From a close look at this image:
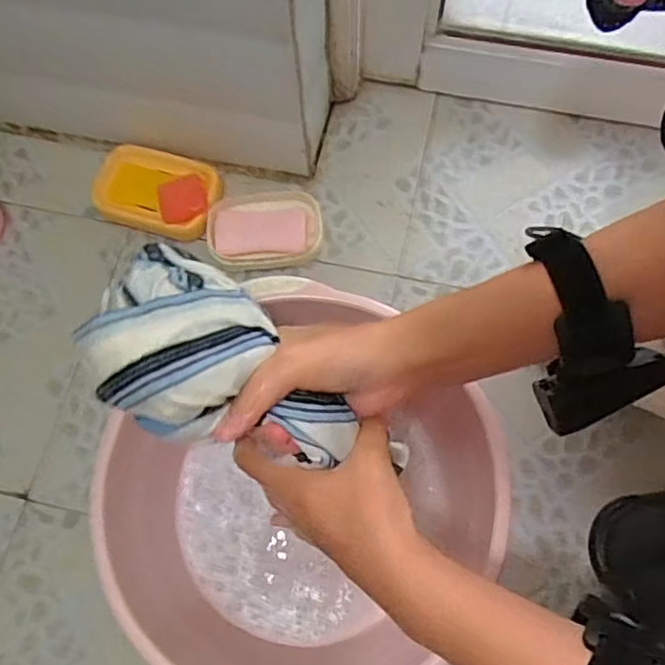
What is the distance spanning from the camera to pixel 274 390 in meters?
0.332

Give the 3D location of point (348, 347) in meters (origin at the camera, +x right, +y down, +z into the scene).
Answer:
(0.009, 0.008, 0.336)

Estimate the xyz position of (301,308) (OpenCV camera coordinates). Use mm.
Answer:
(-25, -19, 503)

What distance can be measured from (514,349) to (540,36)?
0.437 metres

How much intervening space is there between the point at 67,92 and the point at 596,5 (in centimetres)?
50.5

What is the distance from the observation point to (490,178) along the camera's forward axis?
0.672 m

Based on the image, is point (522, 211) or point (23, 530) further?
point (522, 211)

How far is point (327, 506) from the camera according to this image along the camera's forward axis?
34.0 centimetres

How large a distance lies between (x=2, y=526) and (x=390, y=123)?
1.889 ft

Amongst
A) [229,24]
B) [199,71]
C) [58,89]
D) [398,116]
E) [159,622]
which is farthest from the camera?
[398,116]

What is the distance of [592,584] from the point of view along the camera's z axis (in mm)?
539

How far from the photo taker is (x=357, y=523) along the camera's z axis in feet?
1.079

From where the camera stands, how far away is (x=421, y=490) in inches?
22.21

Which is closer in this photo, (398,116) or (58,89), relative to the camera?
(58,89)

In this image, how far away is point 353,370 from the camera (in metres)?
0.337

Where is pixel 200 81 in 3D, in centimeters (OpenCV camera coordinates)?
(-12.4, -23.4, 57.5)

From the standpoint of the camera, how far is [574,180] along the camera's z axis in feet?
2.205

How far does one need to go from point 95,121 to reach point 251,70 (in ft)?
0.733

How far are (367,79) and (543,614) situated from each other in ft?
1.976

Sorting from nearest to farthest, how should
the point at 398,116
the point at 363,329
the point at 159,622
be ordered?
1. the point at 363,329
2. the point at 159,622
3. the point at 398,116

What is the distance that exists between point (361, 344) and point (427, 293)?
31.0cm

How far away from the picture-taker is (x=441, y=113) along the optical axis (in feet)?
2.313

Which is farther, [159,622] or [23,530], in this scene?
[23,530]
